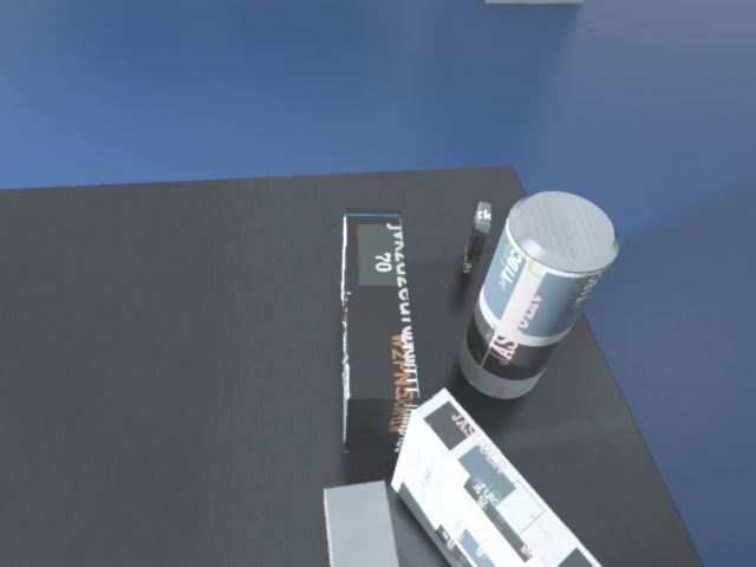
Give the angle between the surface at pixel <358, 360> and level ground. Approximately 0°
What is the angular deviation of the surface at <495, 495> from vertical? Approximately 89°
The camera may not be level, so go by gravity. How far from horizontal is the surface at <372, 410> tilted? Approximately 90°
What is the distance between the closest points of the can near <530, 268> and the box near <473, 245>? Approximately 0.05 meters
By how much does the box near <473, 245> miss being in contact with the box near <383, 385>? Approximately 0.06 meters
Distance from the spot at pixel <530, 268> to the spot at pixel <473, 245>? Approximately 0.13 meters
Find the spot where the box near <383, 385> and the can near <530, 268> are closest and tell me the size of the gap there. Approximately 0.04 meters
